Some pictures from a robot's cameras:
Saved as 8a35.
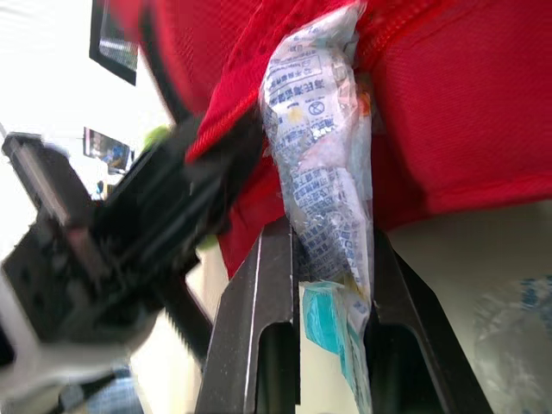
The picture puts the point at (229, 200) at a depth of 10 centimetres.
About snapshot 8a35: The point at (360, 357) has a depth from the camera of 6 centimetres.
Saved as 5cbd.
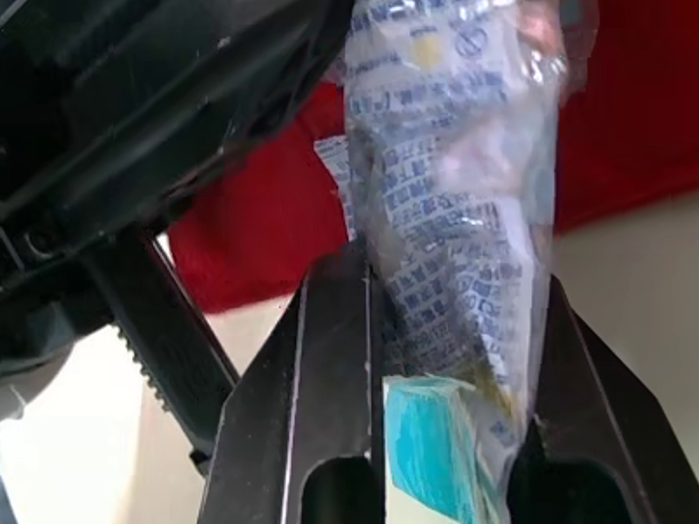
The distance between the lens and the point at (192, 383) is 11 centimetres.
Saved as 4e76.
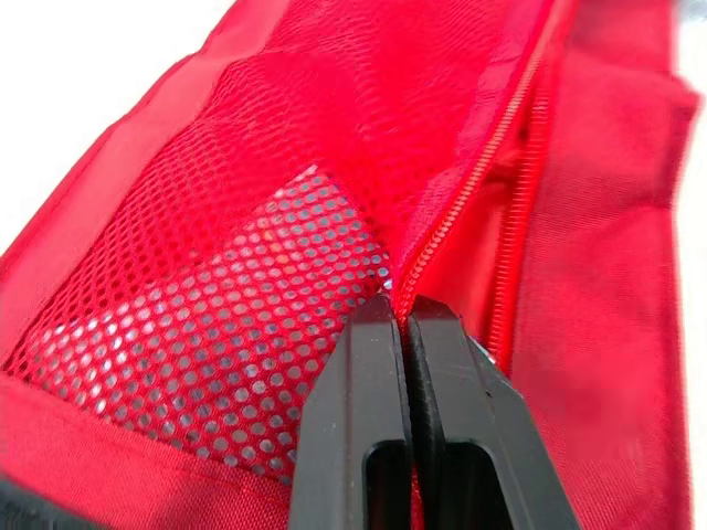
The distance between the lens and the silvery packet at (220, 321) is 10 centimetres.
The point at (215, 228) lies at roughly 12 centimetres from the camera.
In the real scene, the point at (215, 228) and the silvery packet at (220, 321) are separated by 3 centimetres, point to point.
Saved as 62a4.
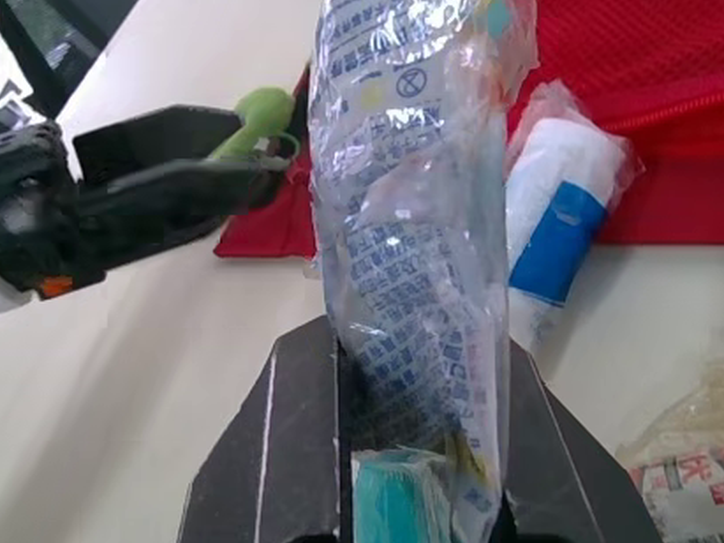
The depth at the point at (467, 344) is 7 centimetres.
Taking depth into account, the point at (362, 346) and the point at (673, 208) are 16 centimetres apart.
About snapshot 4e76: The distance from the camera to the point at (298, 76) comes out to 15 centimetres.
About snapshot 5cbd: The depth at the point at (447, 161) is 7 centimetres.
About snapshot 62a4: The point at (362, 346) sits 8 centimetres from the camera.
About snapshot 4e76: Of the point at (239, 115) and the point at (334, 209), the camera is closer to the point at (334, 209).
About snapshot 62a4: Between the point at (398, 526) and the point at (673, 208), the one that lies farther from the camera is the point at (673, 208).
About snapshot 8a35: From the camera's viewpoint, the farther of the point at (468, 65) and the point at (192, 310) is the point at (192, 310).
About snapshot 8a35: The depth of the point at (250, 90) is 9 centimetres.
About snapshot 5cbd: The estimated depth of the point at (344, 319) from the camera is 7 centimetres.
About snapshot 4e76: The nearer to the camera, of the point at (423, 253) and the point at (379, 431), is the point at (379, 431).
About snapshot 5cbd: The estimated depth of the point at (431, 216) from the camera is 7 centimetres.
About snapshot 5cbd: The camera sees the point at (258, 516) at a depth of 6 centimetres.
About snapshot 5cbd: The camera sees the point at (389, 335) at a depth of 8 centimetres.
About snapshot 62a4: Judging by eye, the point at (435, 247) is 7 centimetres from the camera.
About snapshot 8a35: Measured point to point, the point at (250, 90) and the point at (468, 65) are 5 centimetres apart.
